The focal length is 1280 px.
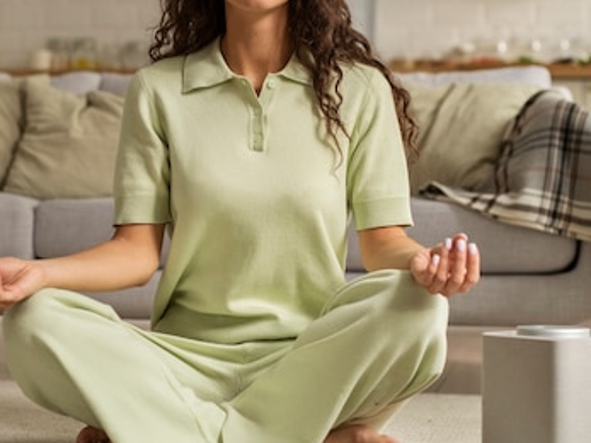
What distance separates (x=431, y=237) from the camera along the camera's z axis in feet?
9.91

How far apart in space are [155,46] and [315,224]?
41 cm

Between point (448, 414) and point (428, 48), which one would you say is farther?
point (428, 48)

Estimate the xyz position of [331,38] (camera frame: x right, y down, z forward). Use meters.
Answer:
(0.05, -0.28, 1.93)

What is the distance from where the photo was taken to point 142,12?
5.70 meters

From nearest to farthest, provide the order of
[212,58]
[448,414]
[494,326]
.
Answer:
1. [212,58]
2. [448,414]
3. [494,326]

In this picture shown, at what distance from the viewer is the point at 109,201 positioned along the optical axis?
3.15 metres

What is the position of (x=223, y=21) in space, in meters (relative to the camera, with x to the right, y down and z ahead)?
(-0.11, -0.32, 2.02)

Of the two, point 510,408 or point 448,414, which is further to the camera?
point 448,414

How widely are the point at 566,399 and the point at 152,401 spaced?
21.1 inches

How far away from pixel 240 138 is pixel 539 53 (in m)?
3.70

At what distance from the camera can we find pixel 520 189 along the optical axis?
2.98m

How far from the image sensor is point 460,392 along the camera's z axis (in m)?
3.06

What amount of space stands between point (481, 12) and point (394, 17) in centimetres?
37

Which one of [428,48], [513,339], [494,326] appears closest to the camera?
[513,339]

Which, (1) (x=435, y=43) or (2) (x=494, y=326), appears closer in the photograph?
(2) (x=494, y=326)

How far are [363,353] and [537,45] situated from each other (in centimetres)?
389

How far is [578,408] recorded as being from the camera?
160 cm

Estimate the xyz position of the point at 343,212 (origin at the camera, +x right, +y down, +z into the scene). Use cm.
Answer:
(7, -1, 192)

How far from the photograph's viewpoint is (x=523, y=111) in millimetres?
3247

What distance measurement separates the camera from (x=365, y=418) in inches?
71.8

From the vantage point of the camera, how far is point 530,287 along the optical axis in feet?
9.61

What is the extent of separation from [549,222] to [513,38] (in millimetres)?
2679
